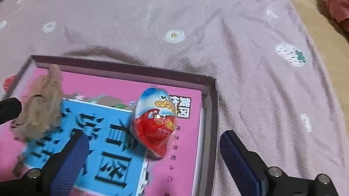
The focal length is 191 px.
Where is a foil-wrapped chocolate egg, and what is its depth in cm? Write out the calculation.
Pixel: (154, 120)
Opposite edges: (133, 112), (175, 129)
Span in the image = √((175 - 133)² + (129 - 112)²) = 45 px
Real span ≈ 4.6 cm
Depth = focal length × real span / span in the image = 191 × 4.6 / 45 = 19.5 cm
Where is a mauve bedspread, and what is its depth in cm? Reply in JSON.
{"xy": [220, 39], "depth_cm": 32.0}
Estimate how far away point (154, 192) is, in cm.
18.4
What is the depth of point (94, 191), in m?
0.183
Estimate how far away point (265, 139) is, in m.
0.214
